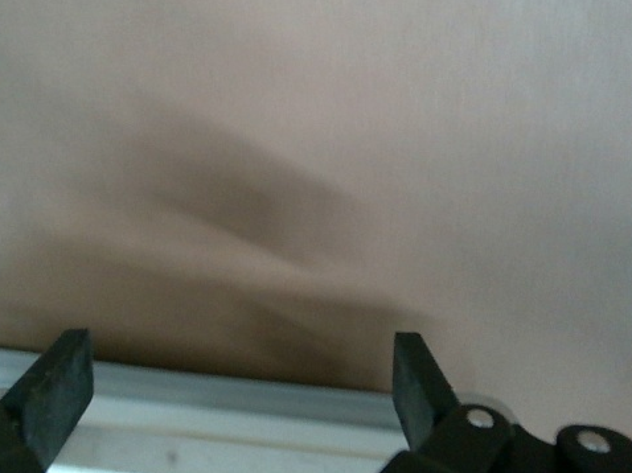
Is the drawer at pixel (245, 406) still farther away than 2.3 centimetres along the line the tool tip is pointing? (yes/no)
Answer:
Yes.
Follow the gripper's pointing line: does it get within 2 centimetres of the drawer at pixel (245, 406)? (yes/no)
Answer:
No.
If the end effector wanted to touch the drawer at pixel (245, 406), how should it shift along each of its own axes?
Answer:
Left 0.3 centimetres; down 4.5 centimetres; forward 5.0 centimetres.
